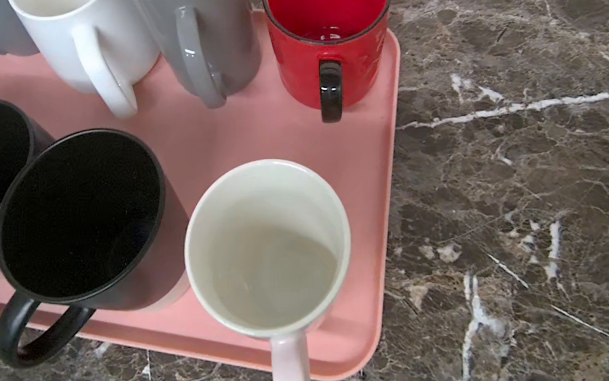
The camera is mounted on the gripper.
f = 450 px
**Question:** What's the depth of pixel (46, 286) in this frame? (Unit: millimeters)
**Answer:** 238 mm

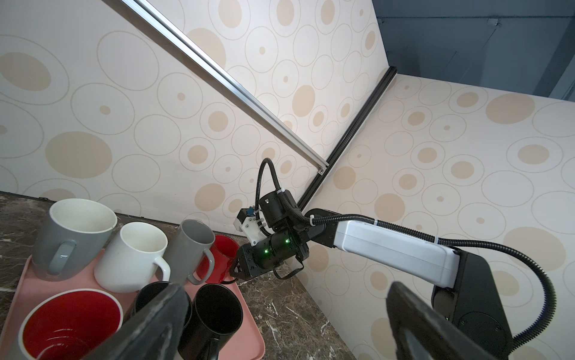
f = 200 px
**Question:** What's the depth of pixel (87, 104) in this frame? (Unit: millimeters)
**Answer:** 420 mm

